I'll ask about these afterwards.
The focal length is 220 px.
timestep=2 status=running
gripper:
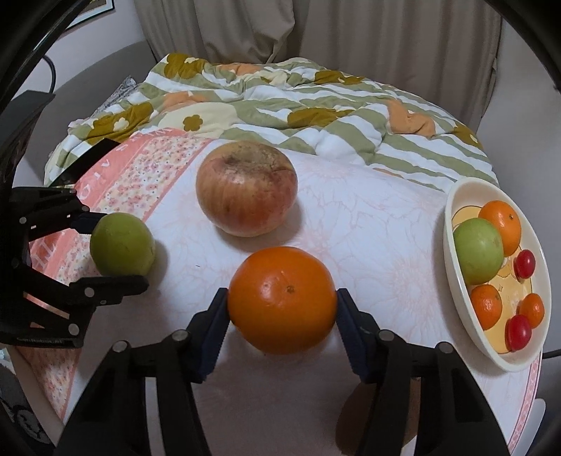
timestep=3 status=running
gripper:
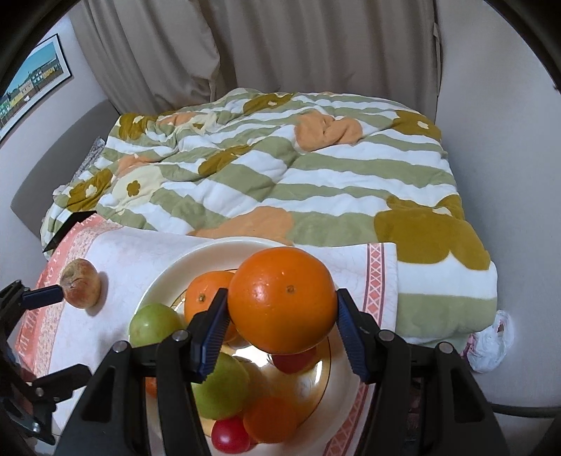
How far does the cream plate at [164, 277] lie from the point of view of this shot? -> Roughly 18.6cm from the viewpoint.
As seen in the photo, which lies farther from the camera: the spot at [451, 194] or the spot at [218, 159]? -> the spot at [218, 159]
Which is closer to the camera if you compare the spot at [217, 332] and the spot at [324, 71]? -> The spot at [217, 332] is closer to the camera.
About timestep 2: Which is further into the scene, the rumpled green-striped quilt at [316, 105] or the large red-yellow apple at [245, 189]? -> The rumpled green-striped quilt is deeper.
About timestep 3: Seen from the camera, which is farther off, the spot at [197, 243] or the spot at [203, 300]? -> It's the spot at [197, 243].
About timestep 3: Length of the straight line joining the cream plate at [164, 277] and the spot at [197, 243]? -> That's roughly 9.5cm.
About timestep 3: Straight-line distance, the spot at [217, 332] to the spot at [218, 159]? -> Around 62.4cm, point to point.
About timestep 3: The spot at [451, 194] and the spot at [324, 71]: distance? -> The distance is about 92.5cm.
